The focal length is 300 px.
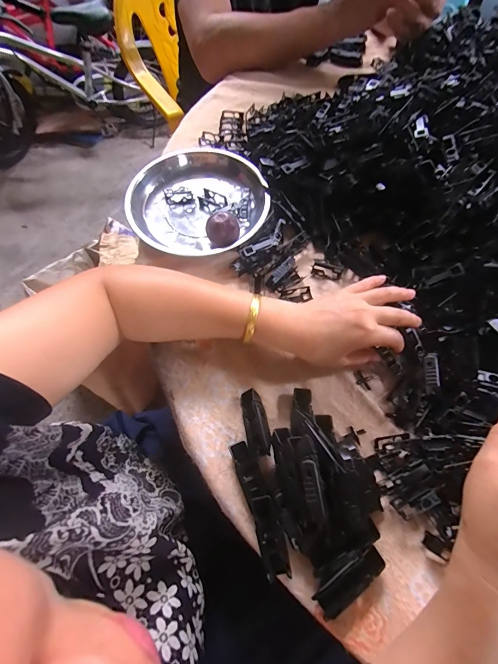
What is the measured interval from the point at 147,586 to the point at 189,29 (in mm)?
867

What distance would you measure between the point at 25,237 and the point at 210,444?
150.6 centimetres

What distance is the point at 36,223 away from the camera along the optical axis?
134.9 centimetres

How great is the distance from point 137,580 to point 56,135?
203.2cm

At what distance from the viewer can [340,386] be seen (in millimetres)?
338

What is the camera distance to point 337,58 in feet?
1.968

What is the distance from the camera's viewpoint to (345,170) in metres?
0.402

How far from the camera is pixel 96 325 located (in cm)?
28.3

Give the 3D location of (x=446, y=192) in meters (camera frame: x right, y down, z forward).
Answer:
(0.221, -0.156, 0.341)

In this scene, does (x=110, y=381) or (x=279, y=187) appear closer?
(x=279, y=187)

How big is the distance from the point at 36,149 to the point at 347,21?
164.9 centimetres

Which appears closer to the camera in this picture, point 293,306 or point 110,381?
point 293,306

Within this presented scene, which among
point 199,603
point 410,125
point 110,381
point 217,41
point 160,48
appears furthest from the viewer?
point 160,48

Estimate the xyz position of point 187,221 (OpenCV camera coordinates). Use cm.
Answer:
(-8.7, -15.6, 43.2)

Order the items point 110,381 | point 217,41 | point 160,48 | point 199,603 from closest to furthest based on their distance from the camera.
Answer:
point 199,603 < point 217,41 < point 110,381 < point 160,48

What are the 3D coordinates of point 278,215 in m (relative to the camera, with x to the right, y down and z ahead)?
(0.039, -0.154, 0.404)

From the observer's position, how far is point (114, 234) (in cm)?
86.3

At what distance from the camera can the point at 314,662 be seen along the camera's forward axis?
1.093 feet

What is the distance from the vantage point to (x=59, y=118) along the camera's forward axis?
1589 millimetres

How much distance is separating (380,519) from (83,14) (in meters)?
1.906

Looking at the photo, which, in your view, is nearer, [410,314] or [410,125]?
[410,314]

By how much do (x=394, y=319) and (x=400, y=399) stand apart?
92 millimetres

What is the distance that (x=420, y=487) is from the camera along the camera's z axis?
0.929 ft
